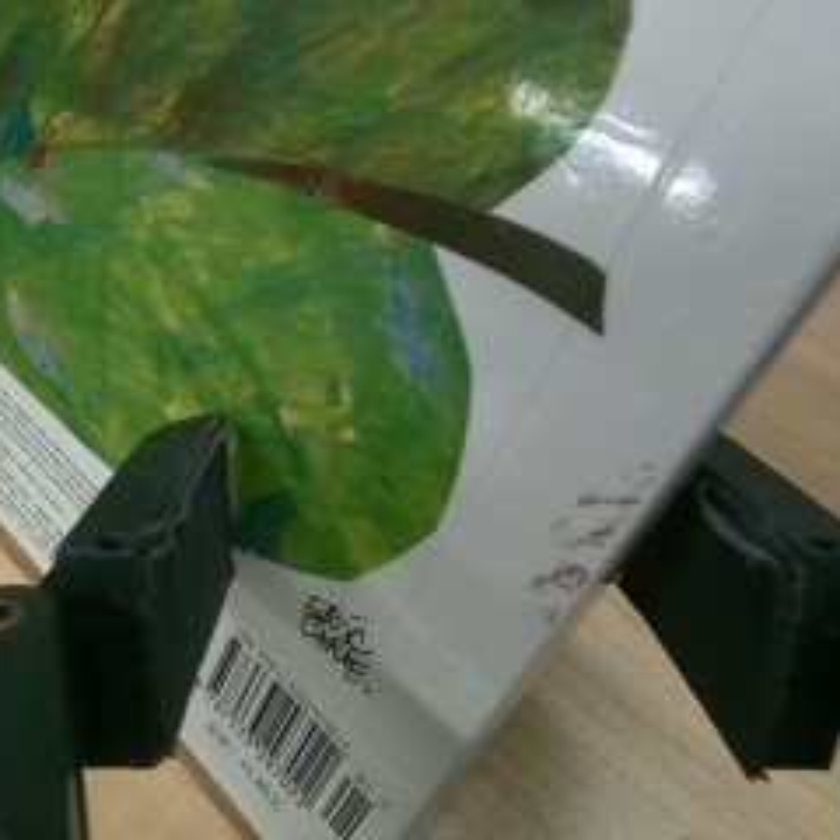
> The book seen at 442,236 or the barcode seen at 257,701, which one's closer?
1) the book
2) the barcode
1) the book
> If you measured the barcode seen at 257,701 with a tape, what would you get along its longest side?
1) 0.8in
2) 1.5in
1) 0.8in
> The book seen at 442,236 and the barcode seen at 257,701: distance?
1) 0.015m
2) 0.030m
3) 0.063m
3) 0.063m
